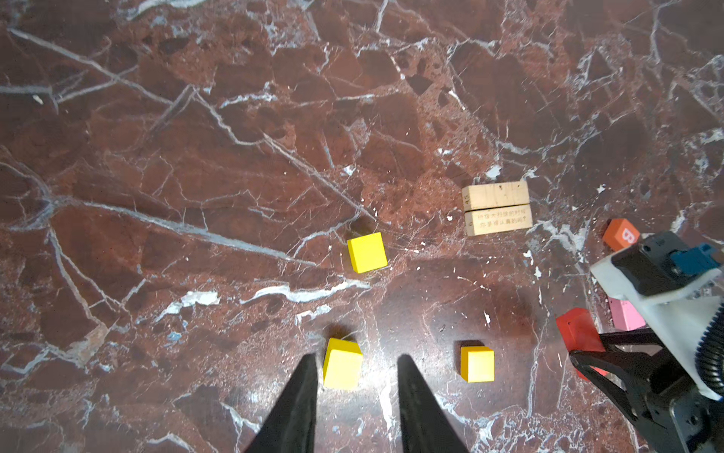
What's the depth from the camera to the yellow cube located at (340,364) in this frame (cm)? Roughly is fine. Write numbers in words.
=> twenty-three centimetres
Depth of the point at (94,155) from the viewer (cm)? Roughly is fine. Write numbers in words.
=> twenty-three centimetres
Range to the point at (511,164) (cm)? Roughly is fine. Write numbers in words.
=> thirty-one centimetres
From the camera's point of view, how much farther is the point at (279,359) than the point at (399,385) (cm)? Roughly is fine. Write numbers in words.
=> sixteen centimetres
